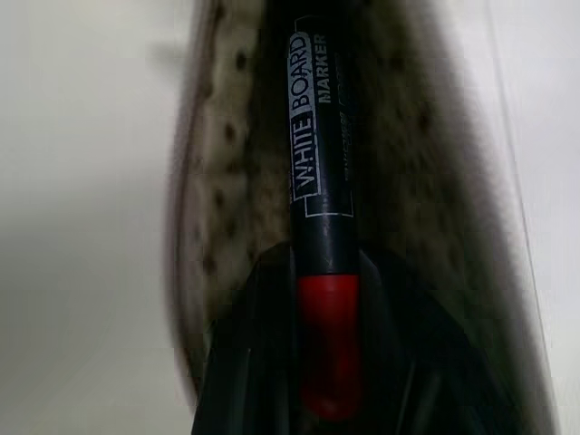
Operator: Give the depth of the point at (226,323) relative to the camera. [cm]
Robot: 6.6 centimeters
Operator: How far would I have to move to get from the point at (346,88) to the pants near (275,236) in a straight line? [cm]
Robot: no pants in this image
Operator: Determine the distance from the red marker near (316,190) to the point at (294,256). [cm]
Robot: 1.8 centimeters
